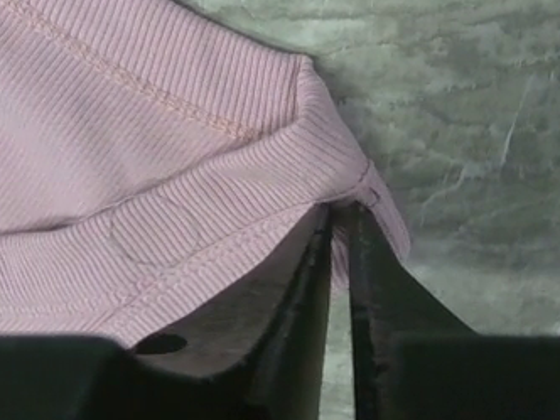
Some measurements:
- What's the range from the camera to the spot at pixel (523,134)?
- It's about 5.6 inches away.
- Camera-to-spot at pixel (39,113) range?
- I'd estimate 6.4 inches.
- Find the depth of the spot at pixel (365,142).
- Around 5.9 inches.
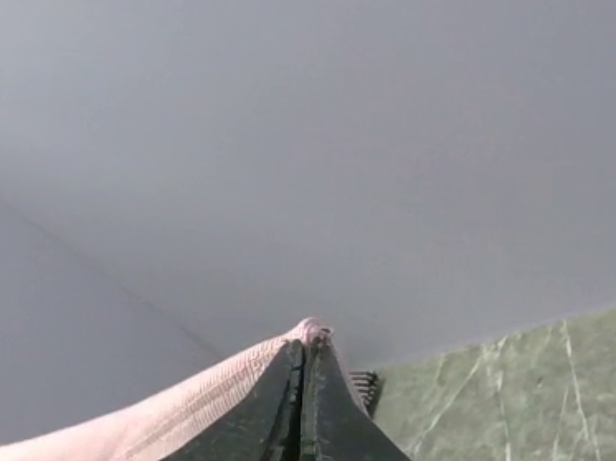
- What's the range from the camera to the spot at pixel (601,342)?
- It's about 30.0 inches away.
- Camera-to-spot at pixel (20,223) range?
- I'd estimate 38.6 inches.
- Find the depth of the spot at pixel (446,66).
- Around 24.5 inches.
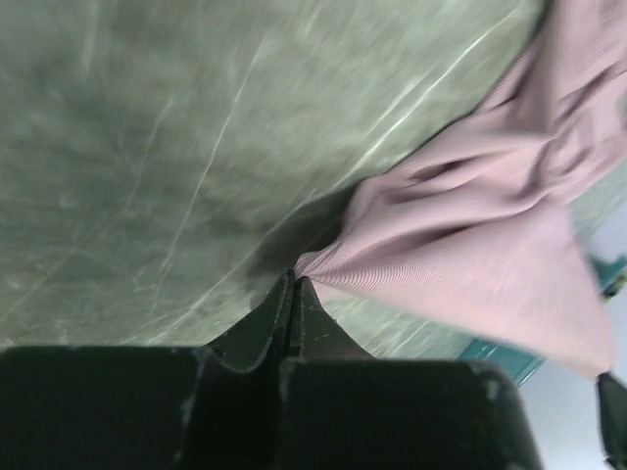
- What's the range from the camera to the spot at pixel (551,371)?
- It's about 30.0 inches away.
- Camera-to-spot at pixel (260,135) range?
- I'd estimate 5.8 inches.
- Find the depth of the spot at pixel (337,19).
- Around 5.4 inches.
